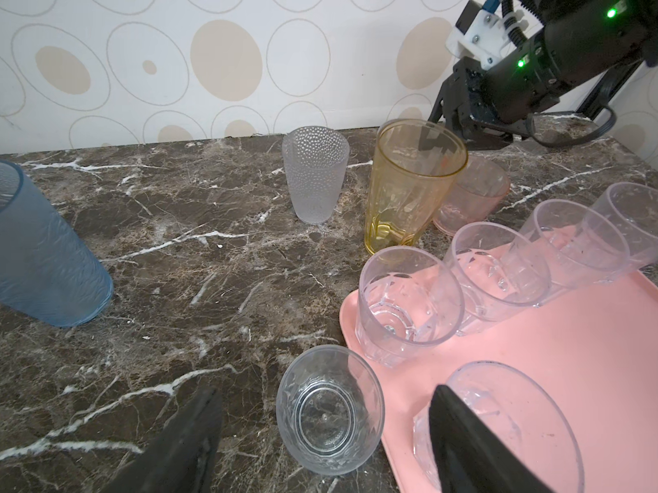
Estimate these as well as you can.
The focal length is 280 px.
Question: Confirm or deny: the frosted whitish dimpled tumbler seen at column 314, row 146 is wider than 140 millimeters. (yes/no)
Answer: No.

